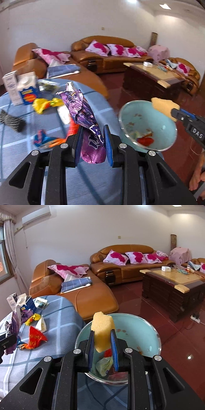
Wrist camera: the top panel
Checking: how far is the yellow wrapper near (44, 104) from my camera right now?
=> About 0.262 m.
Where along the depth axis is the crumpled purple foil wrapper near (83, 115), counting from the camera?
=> About 0.120 m.
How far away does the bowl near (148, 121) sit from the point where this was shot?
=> About 0.409 m.
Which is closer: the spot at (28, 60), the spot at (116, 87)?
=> The spot at (28, 60).
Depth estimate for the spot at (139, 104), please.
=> About 0.381 m.
